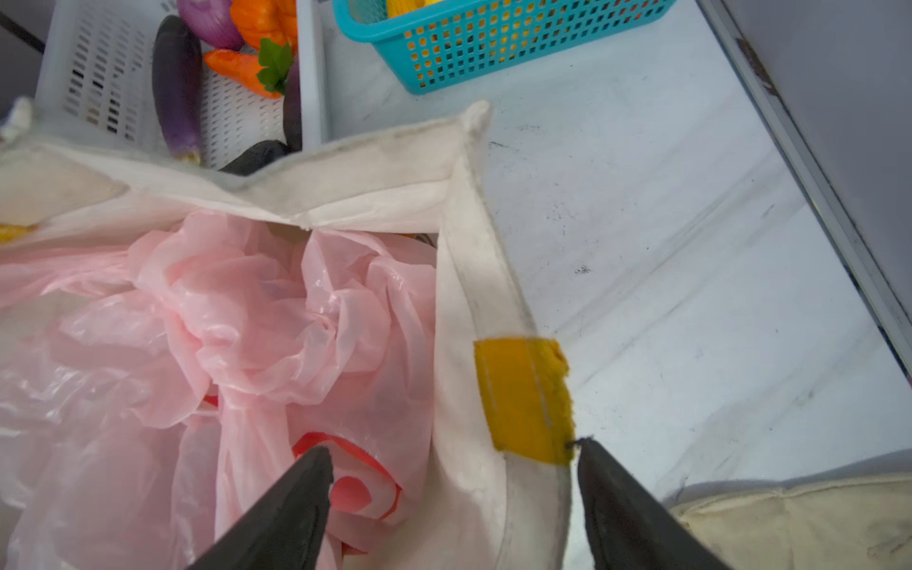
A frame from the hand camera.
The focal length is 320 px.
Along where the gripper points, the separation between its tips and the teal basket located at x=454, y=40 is 28 centimetres.
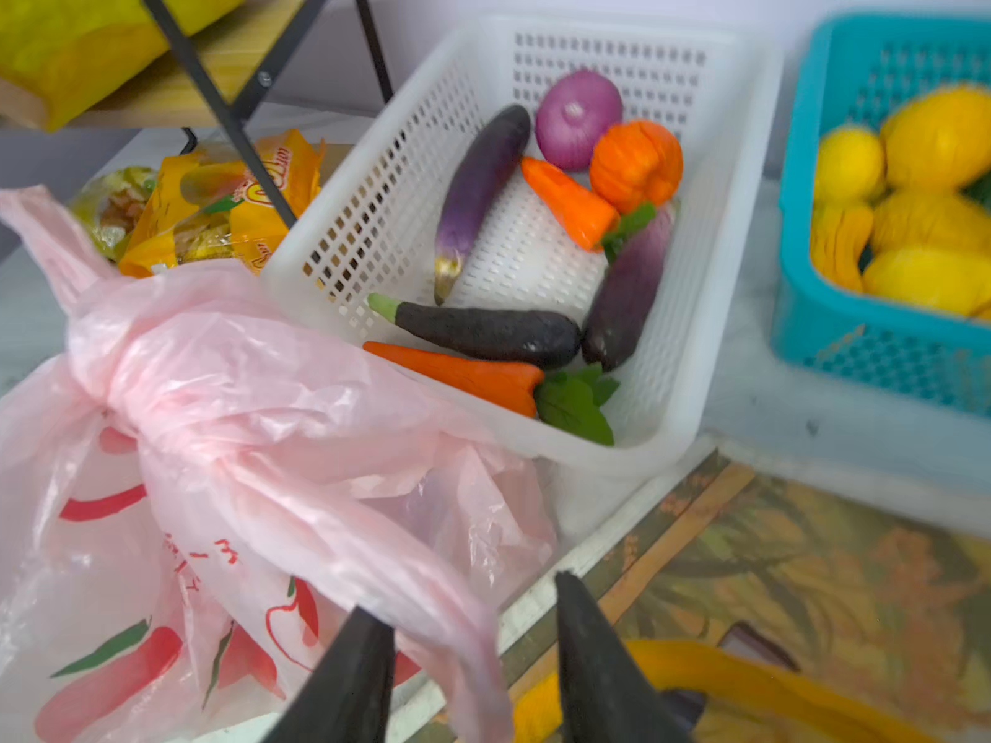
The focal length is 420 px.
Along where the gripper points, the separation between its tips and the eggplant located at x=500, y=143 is 36 centimetres.
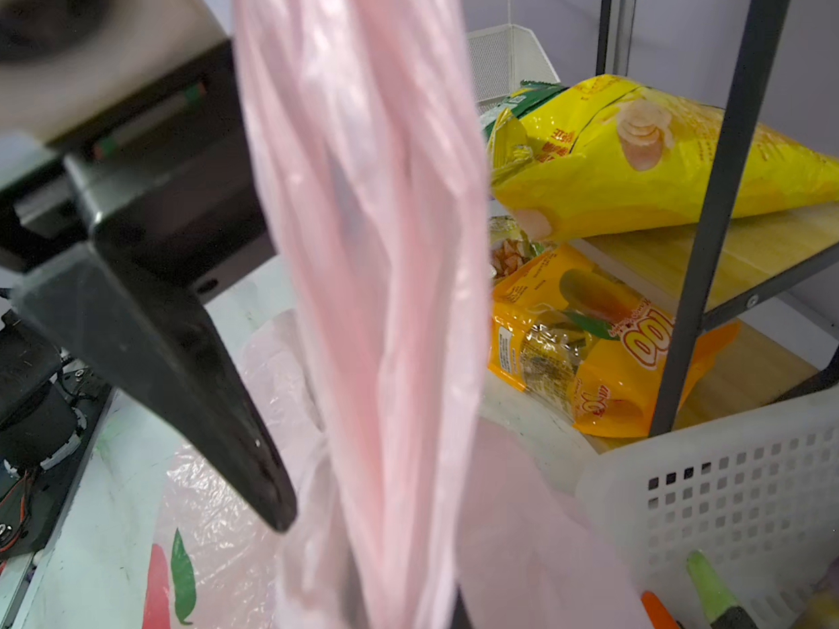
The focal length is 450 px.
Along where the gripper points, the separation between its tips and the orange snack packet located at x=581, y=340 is 22 centimetres.
